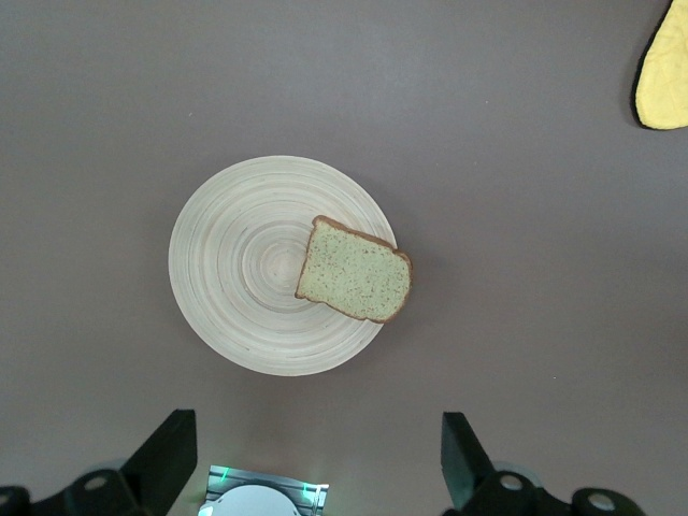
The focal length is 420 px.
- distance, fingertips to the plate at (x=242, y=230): 16.6 inches
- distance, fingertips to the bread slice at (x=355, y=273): 14.6 inches
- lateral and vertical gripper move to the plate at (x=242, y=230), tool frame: left: 5.1 inches; up: 2.8 inches
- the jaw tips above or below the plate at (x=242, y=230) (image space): below
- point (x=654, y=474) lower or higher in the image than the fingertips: lower
